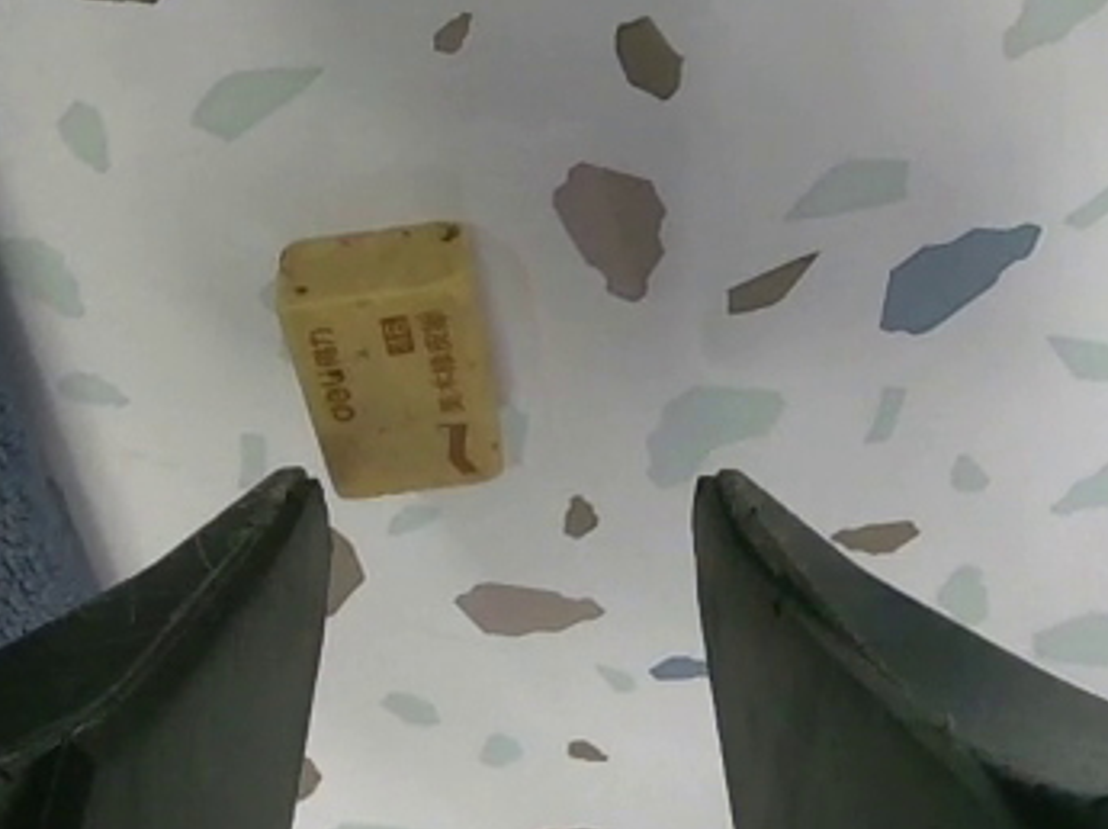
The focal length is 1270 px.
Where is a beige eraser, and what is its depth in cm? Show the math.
Position in the image: (380, 313)
Endpoints: (299, 373), (490, 348)
Size in pixels = √((490 - 299)² + (373 - 348)²) = 193 px
Physical size ≈ 2.3 cm
Depth = focal length × physical size / size in pixels = 1270 × 2.3 / 193 = 15.1 cm
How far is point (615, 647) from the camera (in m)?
0.205
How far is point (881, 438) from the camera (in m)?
0.177
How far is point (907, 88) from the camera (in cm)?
14.1
